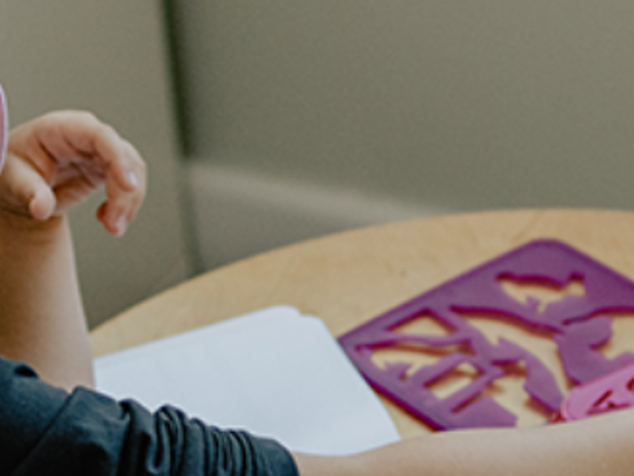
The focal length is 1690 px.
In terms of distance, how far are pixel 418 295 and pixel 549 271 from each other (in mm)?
88

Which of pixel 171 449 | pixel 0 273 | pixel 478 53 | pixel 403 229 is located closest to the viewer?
pixel 171 449

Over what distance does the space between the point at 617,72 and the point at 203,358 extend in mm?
779

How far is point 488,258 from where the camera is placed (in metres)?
1.13

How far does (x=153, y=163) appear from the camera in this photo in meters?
1.92

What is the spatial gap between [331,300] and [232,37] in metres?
0.83

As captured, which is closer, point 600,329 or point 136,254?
point 600,329

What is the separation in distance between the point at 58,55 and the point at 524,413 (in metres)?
0.84

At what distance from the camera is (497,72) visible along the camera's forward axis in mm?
1745

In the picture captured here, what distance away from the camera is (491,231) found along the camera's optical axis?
1.15m

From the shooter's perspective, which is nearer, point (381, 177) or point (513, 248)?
point (513, 248)

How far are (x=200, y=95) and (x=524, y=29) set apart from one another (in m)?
0.43

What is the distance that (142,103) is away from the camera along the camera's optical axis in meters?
1.85

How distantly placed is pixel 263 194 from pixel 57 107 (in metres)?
0.35

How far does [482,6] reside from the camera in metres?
1.71

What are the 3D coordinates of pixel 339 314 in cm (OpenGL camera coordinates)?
(1, -5, -109)

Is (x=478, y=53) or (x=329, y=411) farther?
(x=478, y=53)

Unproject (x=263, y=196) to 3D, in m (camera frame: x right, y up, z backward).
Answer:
(-0.06, 0.05, -1.97)

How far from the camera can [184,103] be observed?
1967 mm

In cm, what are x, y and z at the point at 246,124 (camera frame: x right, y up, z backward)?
(-8, 13, -195)

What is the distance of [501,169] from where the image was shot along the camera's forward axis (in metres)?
1.82

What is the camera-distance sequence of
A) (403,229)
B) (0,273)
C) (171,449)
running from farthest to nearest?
(403,229) > (0,273) > (171,449)

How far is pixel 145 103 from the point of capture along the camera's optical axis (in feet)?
6.10
